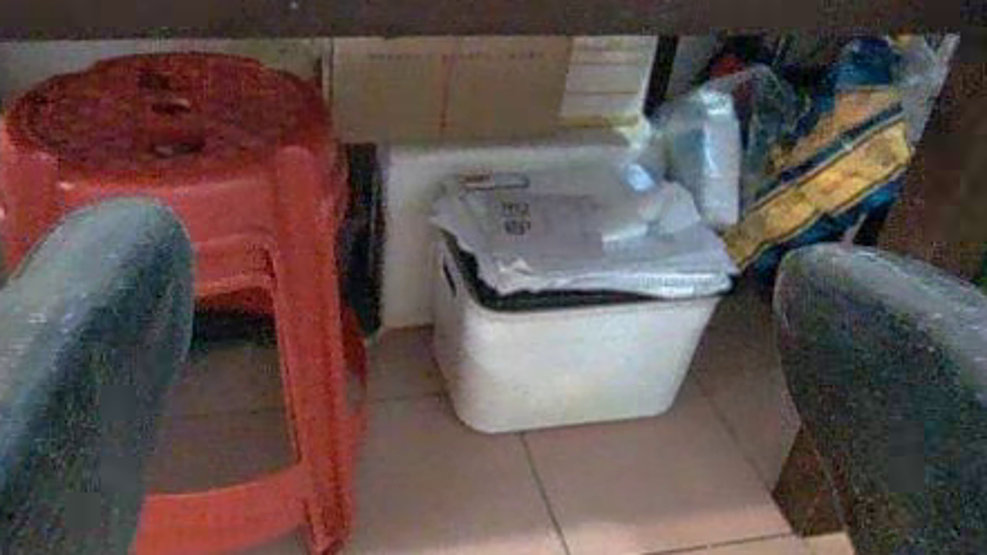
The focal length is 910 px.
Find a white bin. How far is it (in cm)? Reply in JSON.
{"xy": [569, 363], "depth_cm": 109.3}
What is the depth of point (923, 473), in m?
0.075
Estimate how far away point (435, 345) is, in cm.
124.9
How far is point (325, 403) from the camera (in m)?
0.864
